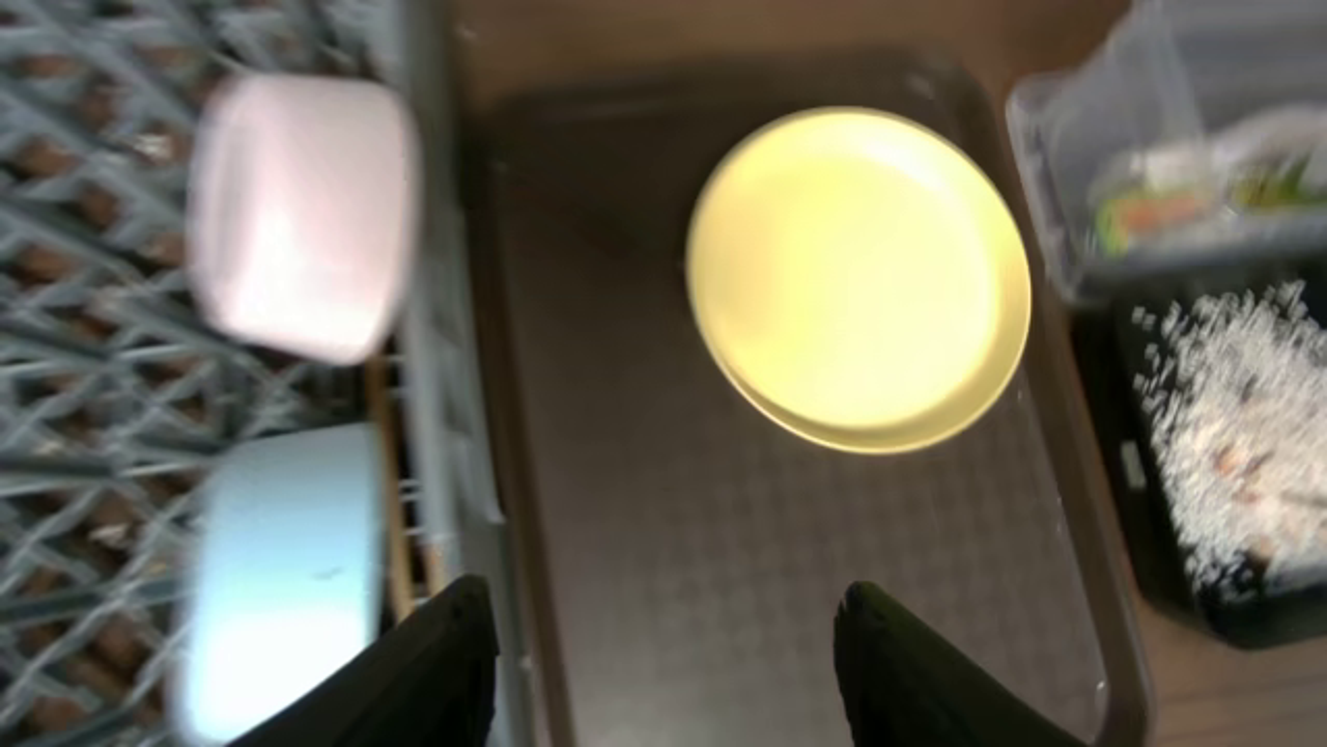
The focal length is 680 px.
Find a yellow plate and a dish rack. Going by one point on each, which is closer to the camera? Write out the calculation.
Yellow plate: pixel (859, 283), depth ≈ 36.6 cm
Dish rack: pixel (135, 393), depth ≈ 30.8 cm
Compare the depths: 30.8 < 36.6
Closer: dish rack
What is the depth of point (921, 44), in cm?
39.7
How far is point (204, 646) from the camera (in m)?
0.192
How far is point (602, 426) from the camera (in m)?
0.340
